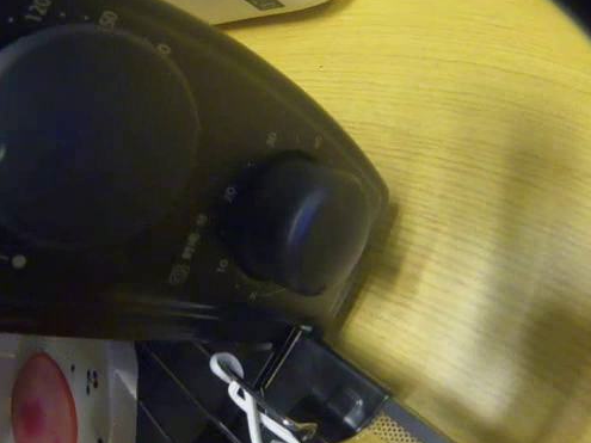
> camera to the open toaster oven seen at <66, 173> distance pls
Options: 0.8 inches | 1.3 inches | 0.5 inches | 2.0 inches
2.0 inches
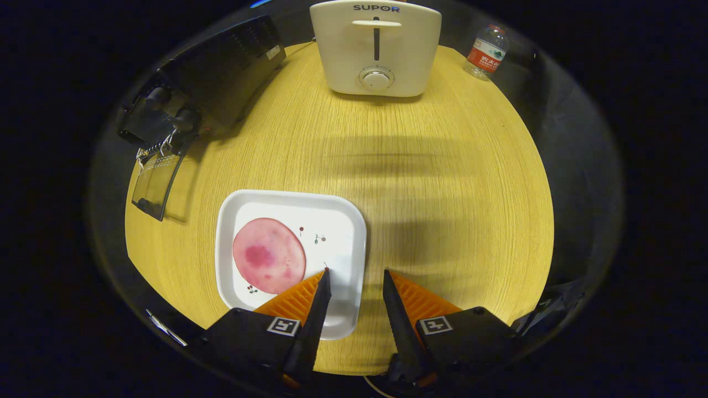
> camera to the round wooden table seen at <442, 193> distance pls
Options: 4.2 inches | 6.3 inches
6.3 inches
